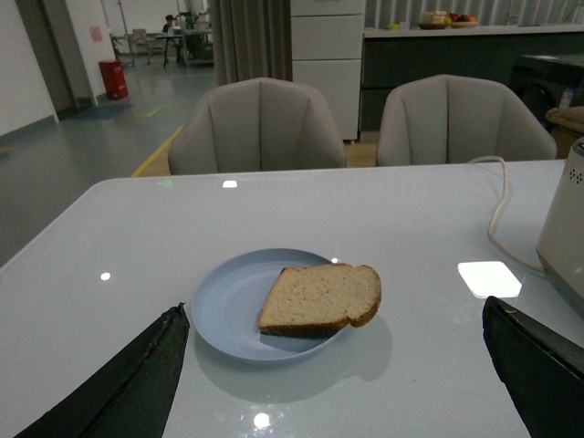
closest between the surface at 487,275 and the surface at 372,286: the surface at 372,286
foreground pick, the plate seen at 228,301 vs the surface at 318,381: the surface at 318,381
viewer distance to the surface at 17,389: 379 mm
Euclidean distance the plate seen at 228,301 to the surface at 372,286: 185 mm
